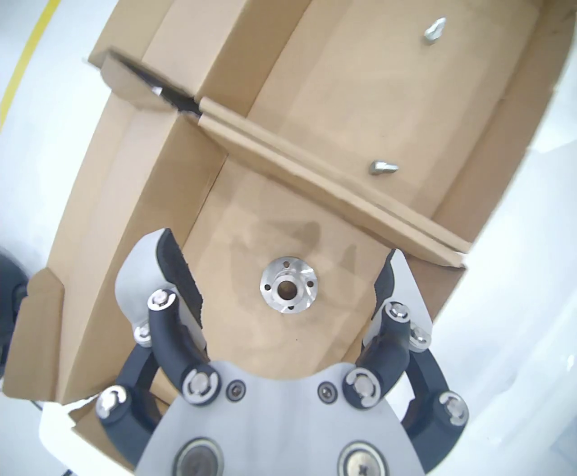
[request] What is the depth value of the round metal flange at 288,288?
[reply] 0.215 m.
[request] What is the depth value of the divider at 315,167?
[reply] 0.144 m.
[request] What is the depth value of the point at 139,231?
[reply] 0.175 m.
